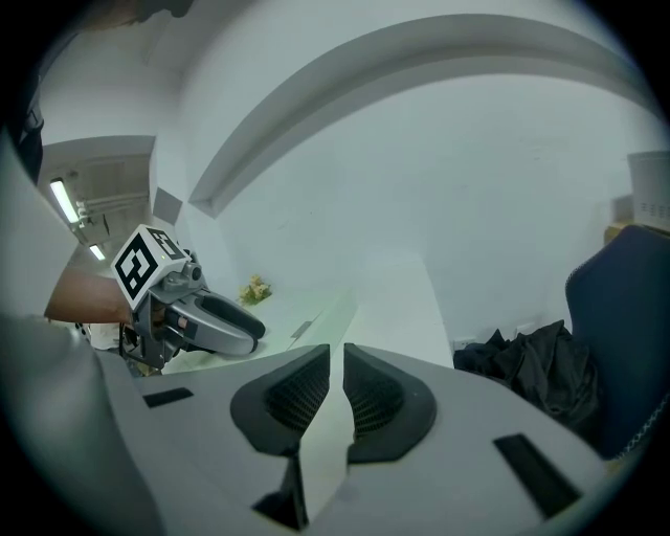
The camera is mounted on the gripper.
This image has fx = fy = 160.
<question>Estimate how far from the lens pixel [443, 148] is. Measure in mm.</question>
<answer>From the viewpoint of this photo, pixel [443, 148] is 358 millimeters away.</answer>
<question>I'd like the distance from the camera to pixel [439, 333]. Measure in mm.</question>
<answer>In this image, the depth of pixel [439, 333] is roughly 182 millimeters.</answer>
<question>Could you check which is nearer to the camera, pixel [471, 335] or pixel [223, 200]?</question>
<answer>Depth-wise, of pixel [471, 335] and pixel [223, 200], the nearer is pixel [471, 335].</answer>
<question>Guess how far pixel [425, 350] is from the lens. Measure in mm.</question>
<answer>The range from the camera to pixel [425, 350] is 167 millimeters.</answer>
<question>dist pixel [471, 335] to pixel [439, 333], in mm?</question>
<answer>The direct distance between pixel [471, 335] and pixel [439, 333] works out to 531 millimeters.</answer>
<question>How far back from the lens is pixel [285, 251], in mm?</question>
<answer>Seen from the camera, pixel [285, 251] lies at a depth of 721 millimeters.</answer>
